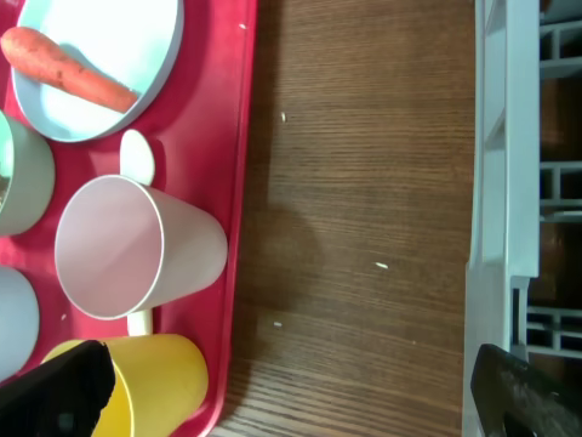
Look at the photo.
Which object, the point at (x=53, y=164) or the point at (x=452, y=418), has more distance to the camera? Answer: point at (x=53, y=164)
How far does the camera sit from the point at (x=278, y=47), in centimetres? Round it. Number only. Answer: 28
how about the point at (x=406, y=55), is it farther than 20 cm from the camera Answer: yes
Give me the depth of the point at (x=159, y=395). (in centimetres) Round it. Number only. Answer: 21
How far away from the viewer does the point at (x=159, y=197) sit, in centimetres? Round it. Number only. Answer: 22
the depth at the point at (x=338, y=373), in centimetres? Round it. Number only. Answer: 24
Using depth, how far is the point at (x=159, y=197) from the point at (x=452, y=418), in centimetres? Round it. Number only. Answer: 20
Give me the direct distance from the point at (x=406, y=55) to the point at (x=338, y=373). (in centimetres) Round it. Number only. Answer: 20
